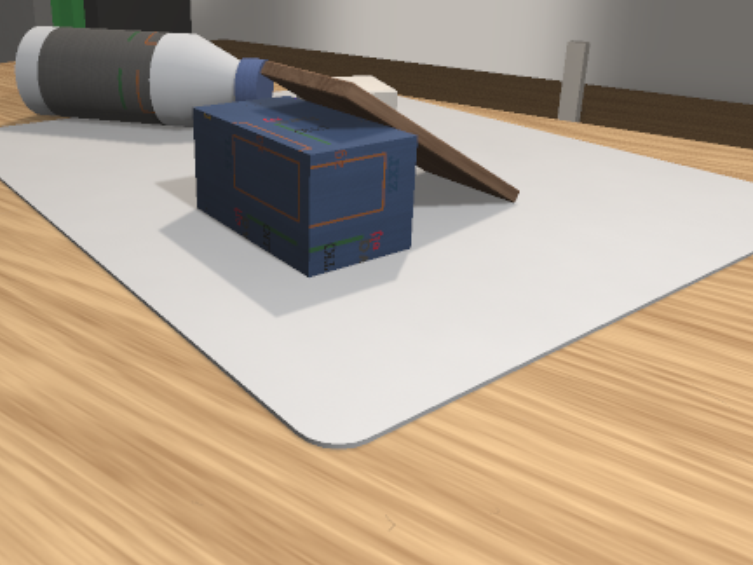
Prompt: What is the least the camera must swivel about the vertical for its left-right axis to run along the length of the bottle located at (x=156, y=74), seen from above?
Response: 12°

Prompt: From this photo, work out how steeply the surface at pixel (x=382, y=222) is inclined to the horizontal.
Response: 90°

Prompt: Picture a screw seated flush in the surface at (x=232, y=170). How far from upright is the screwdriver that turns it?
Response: 90°

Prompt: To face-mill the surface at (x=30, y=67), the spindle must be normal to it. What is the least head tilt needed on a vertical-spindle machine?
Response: 75°

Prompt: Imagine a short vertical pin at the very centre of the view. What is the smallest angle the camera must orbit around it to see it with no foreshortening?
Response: 25°

